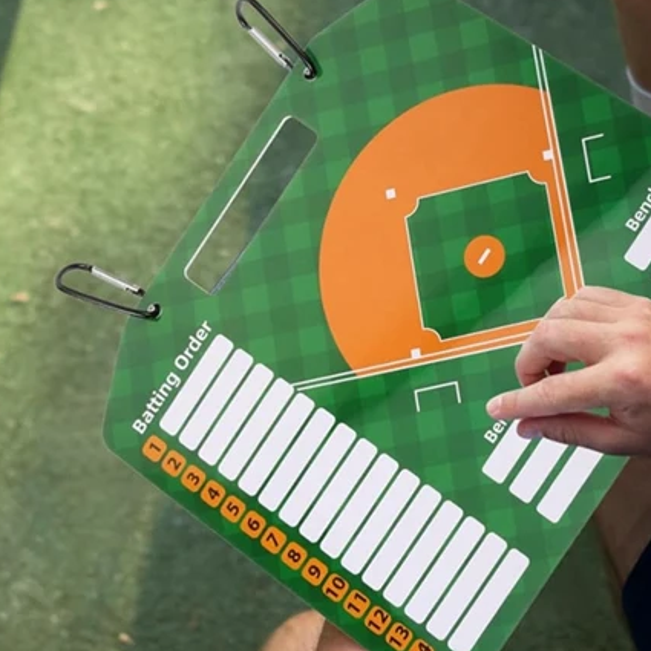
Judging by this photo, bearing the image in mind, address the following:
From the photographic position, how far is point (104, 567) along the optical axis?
4.43ft

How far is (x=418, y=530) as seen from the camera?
829 mm

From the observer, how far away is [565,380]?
30.6 inches

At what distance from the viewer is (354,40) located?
34.5 inches

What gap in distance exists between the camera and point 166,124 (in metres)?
1.41

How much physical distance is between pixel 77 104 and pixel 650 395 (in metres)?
0.90

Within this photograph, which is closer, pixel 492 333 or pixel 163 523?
pixel 492 333

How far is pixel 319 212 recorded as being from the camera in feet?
2.86

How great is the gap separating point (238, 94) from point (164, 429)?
673 millimetres

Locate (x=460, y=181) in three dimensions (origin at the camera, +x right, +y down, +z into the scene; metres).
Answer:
(0.10, -0.11, 0.86)

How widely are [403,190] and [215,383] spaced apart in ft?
0.67

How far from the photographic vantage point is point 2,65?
4.75ft

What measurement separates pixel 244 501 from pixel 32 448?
59cm

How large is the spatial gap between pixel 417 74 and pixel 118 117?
640 millimetres

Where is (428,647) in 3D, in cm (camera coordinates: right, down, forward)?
(7, 23, 82)

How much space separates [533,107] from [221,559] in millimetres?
700

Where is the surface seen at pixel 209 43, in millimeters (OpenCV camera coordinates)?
(-145, -352, 1429)

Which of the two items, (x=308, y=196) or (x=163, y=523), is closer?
(x=308, y=196)

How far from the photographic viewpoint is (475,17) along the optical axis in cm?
87

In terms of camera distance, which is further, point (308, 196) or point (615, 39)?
point (615, 39)

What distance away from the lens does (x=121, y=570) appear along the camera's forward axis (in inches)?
53.0
